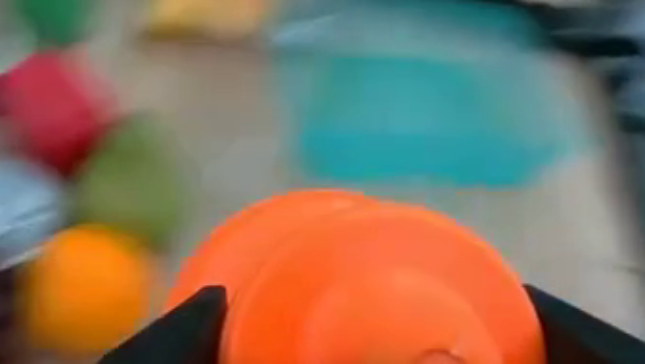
In this picture, how far from the camera is the spot at pixel (200,129)? Use a full sentence. The scene depth at the spot at pixel (200,129) is 0.516 meters.
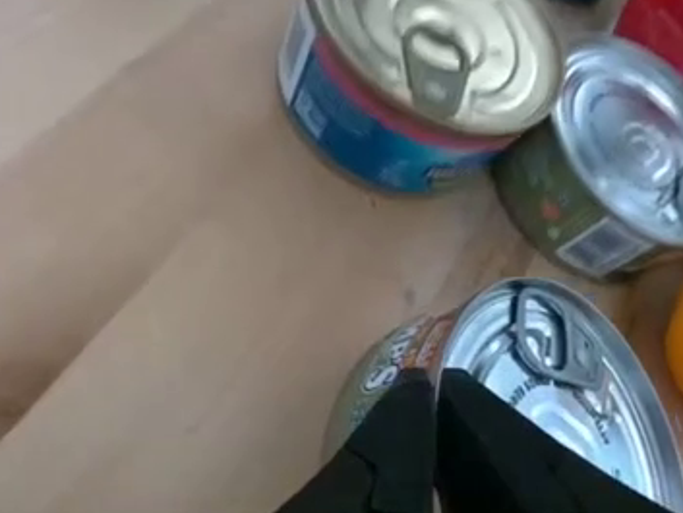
In this picture, how far from the camera is the spot at pixel (678,80)? Use a full sentence. The scene depth at the spot at pixel (678,80) is 0.237 meters.
